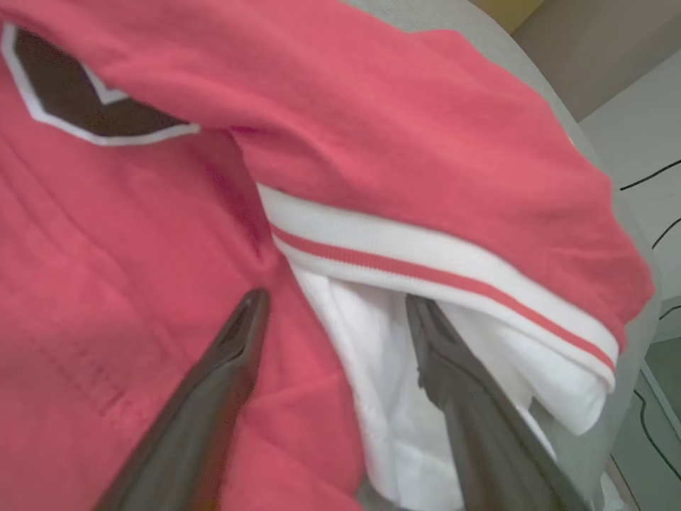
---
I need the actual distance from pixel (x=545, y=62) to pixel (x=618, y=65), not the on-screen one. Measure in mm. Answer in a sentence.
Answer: I'd say 125 mm.
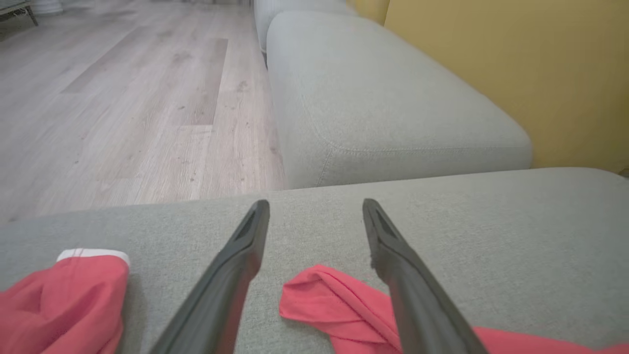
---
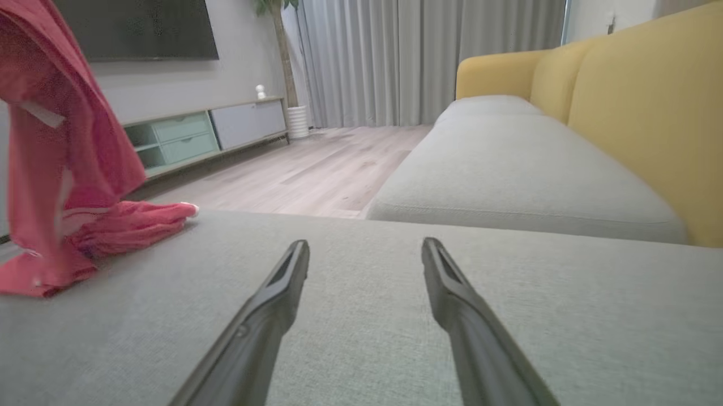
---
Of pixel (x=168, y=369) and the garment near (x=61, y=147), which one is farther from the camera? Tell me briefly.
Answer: The garment near (x=61, y=147).
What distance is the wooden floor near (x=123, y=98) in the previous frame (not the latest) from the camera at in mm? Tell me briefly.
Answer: Looks like 1108 mm.
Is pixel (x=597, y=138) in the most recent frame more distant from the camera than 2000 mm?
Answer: Nope.
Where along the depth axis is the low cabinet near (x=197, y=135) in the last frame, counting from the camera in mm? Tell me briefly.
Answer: Looks like 2178 mm.
